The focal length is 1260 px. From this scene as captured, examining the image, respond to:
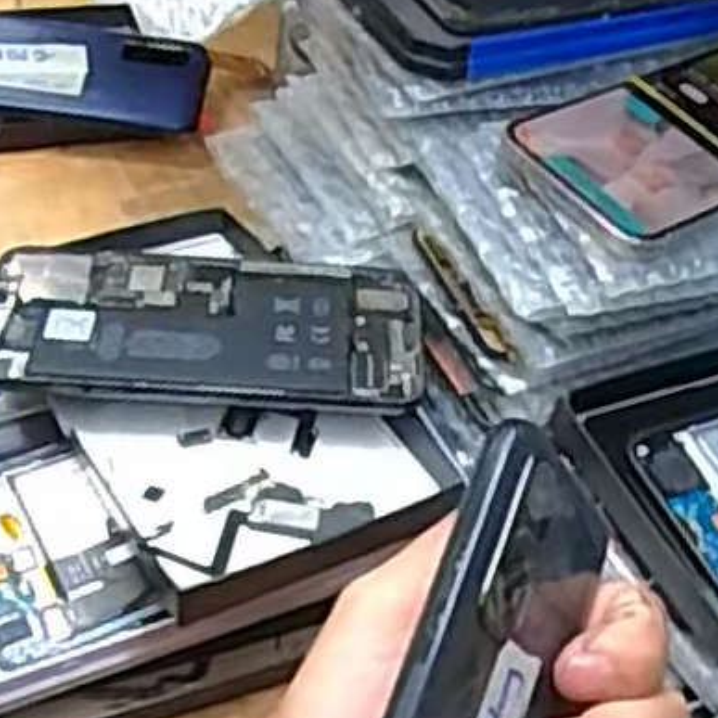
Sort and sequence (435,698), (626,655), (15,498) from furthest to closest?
(15,498) → (626,655) → (435,698)

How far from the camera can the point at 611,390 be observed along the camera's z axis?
17.62 inches

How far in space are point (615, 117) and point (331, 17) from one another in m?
0.125

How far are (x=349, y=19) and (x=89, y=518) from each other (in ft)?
0.677

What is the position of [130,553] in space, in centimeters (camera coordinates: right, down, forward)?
(-7.2, 6.1, 40.0)

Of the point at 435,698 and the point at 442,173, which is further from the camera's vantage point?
the point at 442,173

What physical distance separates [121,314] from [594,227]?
168 mm

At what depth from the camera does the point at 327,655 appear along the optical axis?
294 mm

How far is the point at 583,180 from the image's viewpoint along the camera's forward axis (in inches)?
16.16

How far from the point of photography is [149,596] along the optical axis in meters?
0.391

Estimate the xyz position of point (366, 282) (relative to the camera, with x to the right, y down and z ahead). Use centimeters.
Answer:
(0.3, -2.9, 47.2)

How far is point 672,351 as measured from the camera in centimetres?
45.5

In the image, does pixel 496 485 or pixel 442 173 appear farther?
pixel 442 173

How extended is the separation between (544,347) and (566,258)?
0.105 ft

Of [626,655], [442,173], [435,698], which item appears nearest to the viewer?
[435,698]

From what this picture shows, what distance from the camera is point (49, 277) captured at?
18.04 inches

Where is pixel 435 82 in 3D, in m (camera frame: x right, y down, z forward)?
(0.027, -0.099, 0.445)

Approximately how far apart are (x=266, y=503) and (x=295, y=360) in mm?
56

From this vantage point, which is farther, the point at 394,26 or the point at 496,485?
the point at 394,26

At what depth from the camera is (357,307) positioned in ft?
1.512

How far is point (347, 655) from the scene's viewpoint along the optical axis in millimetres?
293

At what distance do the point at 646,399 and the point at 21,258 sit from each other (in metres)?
0.235

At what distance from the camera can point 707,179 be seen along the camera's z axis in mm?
421
